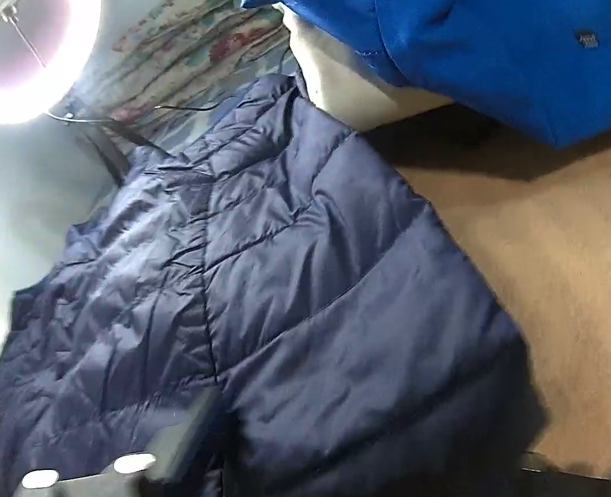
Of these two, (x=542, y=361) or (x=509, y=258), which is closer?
(x=542, y=361)

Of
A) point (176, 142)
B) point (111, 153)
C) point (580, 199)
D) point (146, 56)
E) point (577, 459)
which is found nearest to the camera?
point (577, 459)

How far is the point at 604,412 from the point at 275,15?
44.71 inches

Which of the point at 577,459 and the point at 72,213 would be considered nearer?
the point at 577,459

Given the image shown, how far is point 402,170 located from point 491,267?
0.090 m

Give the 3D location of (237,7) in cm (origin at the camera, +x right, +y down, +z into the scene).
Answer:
(-20.8, -71.1, 85.3)

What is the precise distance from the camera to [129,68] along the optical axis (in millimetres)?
887

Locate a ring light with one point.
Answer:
(25, 32)

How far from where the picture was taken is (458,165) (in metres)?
0.179

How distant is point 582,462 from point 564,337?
0.145 feet

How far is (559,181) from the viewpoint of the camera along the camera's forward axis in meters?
0.136

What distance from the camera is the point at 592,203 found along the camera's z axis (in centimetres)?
11.9

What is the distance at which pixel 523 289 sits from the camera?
115 millimetres

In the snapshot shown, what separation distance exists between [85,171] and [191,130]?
1.664ft

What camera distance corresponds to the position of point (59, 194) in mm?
787

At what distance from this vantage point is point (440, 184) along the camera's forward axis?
0.176 metres

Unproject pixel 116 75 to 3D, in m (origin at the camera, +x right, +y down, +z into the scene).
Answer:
(-0.577, -0.546, 0.884)

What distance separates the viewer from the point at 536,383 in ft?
0.298
